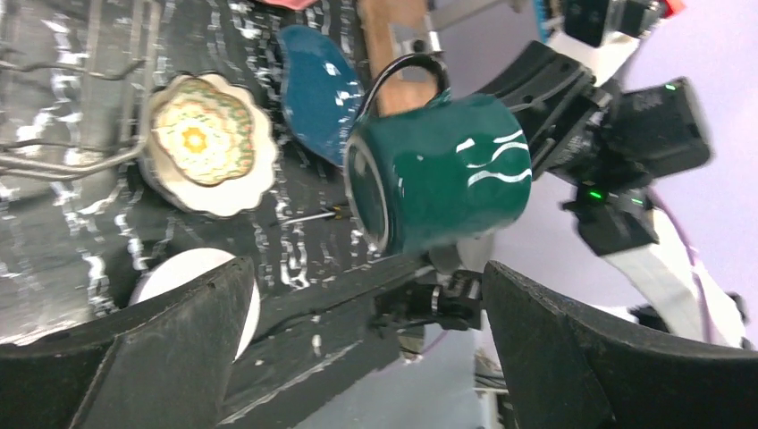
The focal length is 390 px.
So, the cup or the dish rack seen at (40, 158), which would you say is closer to the gripper's fingertips?
1: the cup 2: the dish rack
1
Determine if the floral cream bowl seen at (209, 160) sits right or left of the dish rack seen at (40, 158) in the picture.
1: left 2: right
2
Lateral avoidance of the white rounded dish seen at (196, 261): which direction should the gripper move?
1: left 2: right
2
On screen, is the white rounded dish seen at (196, 261) positioned down or up compared with the cup?
1: up 2: down
2
Quick one: in the image, is the white rounded dish seen at (196, 261) down or up from the floral cream bowl seen at (209, 160)?
1: down 2: up
1
To reach where the cup sits, must the white rounded dish seen at (196, 261) move closer to the camera or farther from the camera?
1: closer 2: farther
1
